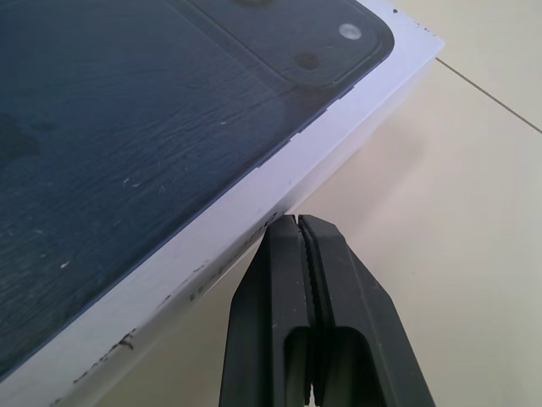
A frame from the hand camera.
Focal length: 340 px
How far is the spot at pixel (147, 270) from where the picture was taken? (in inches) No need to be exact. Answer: Close to 3 in.
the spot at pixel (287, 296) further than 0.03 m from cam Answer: Yes
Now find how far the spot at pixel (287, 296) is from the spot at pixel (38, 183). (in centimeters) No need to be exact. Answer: 6 cm
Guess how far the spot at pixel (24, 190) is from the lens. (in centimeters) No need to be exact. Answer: 7 cm.
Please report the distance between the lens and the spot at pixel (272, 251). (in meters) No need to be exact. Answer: The depth is 0.07 m.
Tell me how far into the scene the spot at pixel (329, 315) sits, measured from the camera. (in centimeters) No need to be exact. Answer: It's roughly 6 cm from the lens.
